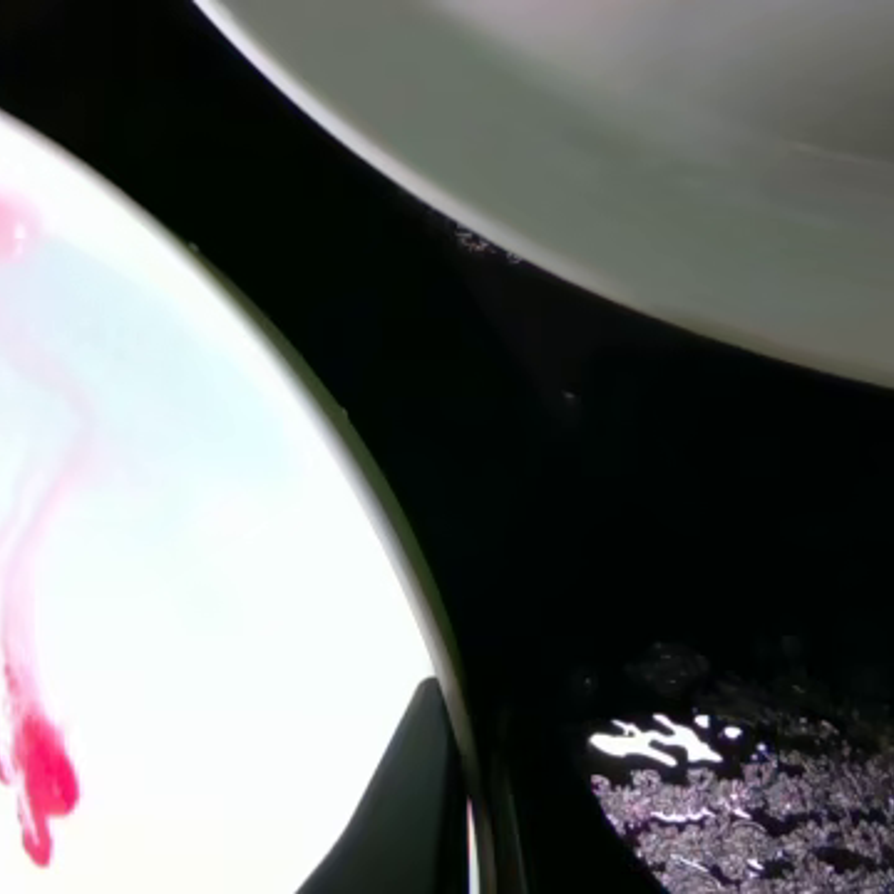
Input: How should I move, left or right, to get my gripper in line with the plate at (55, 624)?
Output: left
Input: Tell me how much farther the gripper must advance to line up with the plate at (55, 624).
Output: About 1.9 centimetres.
